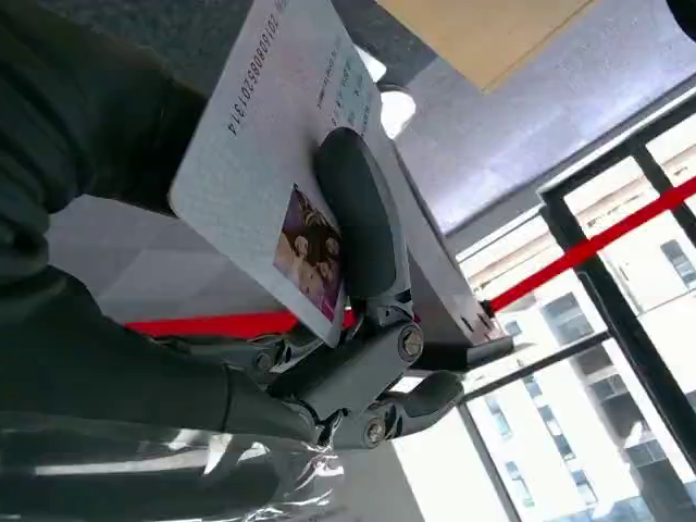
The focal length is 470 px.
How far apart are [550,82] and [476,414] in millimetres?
2499

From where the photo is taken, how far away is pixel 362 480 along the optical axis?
269.1 cm

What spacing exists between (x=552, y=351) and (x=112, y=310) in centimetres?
277.9

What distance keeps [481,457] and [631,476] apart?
1.010 meters

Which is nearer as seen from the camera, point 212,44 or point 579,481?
point 212,44

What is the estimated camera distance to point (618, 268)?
2.971 m

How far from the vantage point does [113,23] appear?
1132 millimetres

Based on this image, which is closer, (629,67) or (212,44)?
(212,44)

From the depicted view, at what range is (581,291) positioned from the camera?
10.257 ft

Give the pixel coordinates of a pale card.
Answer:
[275,140]

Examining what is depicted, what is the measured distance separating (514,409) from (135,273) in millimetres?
2705

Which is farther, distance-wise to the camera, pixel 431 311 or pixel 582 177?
pixel 582 177

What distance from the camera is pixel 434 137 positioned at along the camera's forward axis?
213.8 centimetres

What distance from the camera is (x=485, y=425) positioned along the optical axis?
3520 mm

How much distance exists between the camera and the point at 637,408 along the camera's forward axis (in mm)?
2872

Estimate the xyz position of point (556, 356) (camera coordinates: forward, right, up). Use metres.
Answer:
(3.210, 1.467, -0.671)

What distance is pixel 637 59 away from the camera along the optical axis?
218.0 cm

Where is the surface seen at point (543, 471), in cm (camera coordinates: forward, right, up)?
(322.4, 138.5, -149.4)
